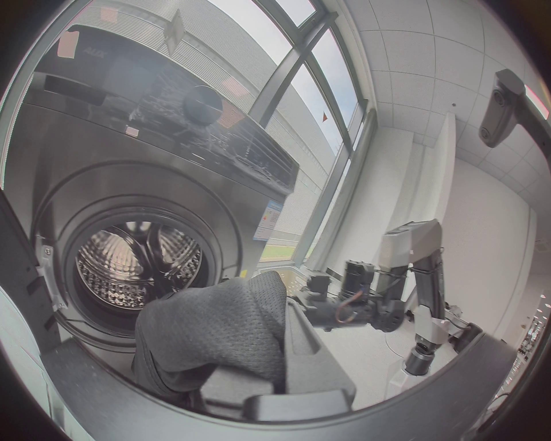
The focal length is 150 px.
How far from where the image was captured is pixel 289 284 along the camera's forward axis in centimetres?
102.2

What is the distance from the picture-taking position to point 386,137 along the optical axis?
196.4 centimetres

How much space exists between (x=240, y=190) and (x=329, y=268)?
237.6 cm

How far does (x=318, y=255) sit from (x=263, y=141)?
2.102 m

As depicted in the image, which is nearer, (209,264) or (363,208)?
(209,264)

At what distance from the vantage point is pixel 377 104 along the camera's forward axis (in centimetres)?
162.7

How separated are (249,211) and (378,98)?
2.624 metres

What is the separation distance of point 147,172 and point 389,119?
10.078 feet

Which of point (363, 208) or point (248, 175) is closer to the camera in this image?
point (248, 175)

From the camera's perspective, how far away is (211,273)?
0.329 meters

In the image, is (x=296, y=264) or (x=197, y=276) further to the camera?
(x=296, y=264)

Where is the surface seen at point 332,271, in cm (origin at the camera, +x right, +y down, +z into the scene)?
(92.5, 84.1, 225.0)

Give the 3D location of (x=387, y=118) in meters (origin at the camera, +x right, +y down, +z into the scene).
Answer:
(1.848, -1.673, 1.778)

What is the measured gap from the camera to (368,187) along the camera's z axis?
2.091 m

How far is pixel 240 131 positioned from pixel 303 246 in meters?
2.024

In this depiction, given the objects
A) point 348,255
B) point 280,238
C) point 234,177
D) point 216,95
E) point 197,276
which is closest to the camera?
point 216,95

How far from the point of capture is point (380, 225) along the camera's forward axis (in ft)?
6.444

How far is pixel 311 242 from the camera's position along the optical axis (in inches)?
82.92

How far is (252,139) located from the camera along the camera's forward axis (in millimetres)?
266

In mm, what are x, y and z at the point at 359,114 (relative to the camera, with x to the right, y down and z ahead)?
(1323, -1649, 1846)

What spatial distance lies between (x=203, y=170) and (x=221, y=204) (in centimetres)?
7.7

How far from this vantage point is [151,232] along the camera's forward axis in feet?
1.422

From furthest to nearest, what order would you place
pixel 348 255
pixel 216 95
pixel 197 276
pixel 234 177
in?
pixel 348 255 > pixel 197 276 > pixel 234 177 > pixel 216 95
